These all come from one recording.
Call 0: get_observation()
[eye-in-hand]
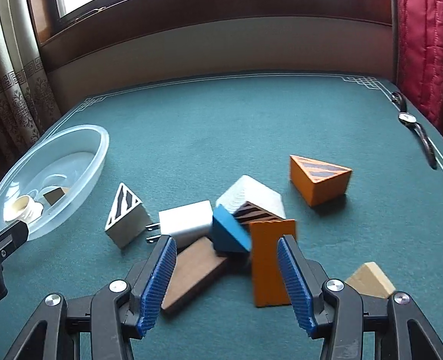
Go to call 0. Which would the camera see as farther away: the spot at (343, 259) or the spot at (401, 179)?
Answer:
spot at (401, 179)
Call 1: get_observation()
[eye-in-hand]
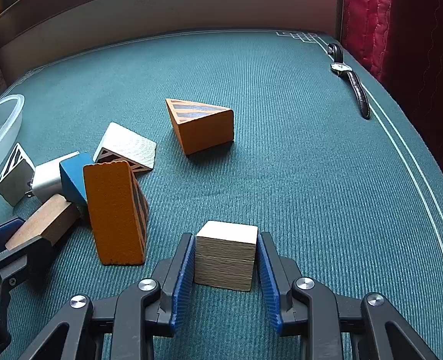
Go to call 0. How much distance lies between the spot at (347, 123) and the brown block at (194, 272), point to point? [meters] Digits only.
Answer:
0.263
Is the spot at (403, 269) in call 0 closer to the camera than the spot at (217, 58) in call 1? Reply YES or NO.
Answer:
YES
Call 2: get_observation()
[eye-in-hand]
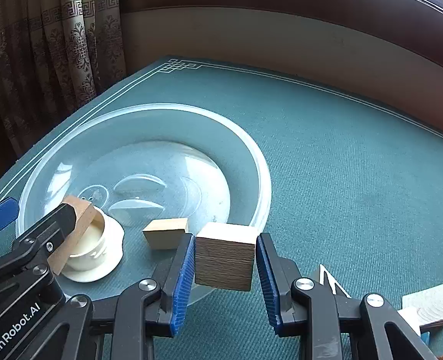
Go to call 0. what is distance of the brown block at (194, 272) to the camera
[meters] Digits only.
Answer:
0.153
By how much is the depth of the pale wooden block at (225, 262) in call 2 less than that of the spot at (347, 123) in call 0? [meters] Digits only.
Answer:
0.168
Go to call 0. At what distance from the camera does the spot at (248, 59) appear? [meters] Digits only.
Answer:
0.487
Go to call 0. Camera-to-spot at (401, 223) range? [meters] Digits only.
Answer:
0.159
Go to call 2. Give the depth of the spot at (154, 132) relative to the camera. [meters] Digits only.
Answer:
0.256
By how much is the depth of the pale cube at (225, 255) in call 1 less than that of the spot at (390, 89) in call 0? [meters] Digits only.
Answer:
0.233
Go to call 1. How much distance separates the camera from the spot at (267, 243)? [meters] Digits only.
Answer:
0.107
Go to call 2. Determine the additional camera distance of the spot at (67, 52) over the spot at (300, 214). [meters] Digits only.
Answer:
0.313
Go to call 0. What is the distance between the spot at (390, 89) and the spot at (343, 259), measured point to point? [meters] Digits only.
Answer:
0.381
